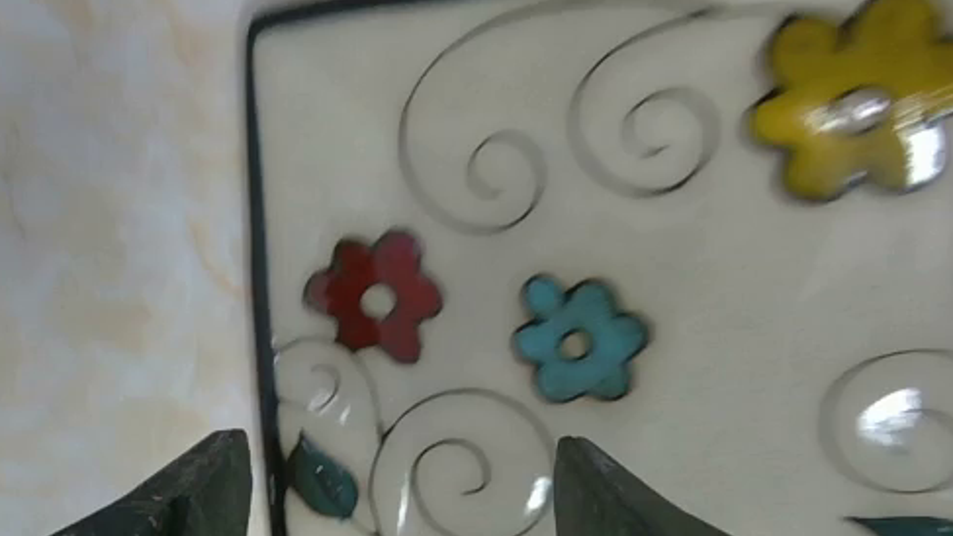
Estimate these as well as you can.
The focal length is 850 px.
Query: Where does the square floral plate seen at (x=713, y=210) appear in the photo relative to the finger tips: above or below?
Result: above
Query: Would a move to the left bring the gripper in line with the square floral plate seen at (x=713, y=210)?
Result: no
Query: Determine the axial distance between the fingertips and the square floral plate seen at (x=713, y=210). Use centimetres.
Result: 7.8
